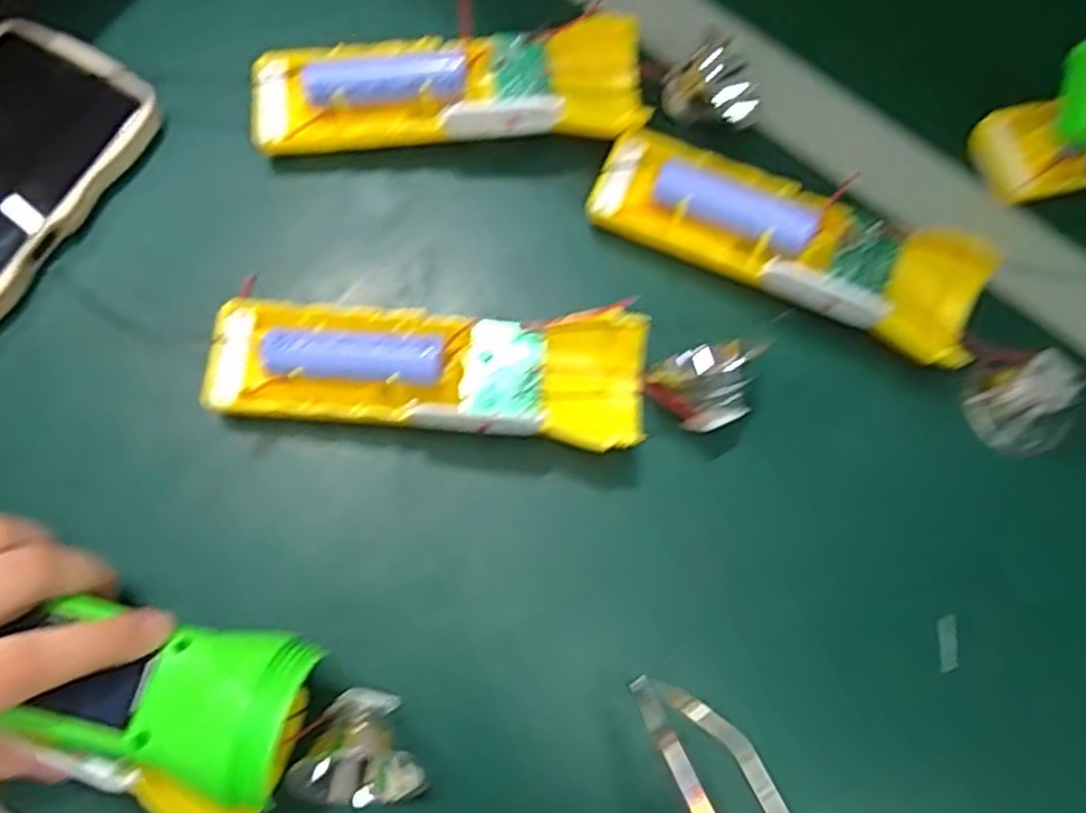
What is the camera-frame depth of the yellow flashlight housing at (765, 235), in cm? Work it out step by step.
Opposite edges: (595, 180), (974, 308)
Real size across the view ≈ 16.5 cm
Size in pixels = √((974 - 595)² + (308 - 180)²) = 400 px
Focal length ≈ 820 px
Distance = focal length × real size / size in pixels = 820 × 16.5 / 400 = 33.8 cm
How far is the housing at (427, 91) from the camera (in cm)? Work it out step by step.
Opposite edges: (250, 94), (639, 73)
Real size across the view ≈ 16.5 cm
Size in pixels = √((639 - 250)² + (94 - 73)²) = 390 px
Distance = focal length × real size / size in pixels = 820 × 16.5 / 390 = 34.7 cm
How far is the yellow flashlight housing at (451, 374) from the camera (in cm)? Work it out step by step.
Opposite edges: (206, 360), (643, 383)
Real size across the view ≈ 16.8 cm
Size in pixels = √((643 - 206)² + (383 - 360)²) = 438 px
Distance = focal length × real size / size in pixels = 820 × 16.8 / 438 = 31.5 cm
